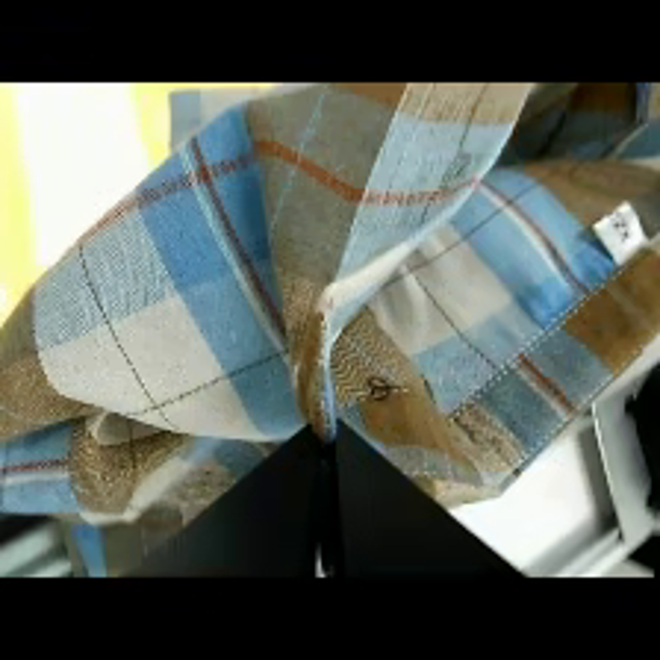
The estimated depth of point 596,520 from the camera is 568 mm.
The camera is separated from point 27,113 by 322 mm.
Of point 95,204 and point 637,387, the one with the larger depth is point 637,387.
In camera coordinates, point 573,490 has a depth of 549 mm.
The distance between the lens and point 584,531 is 563 mm.
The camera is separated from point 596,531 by 570 mm.
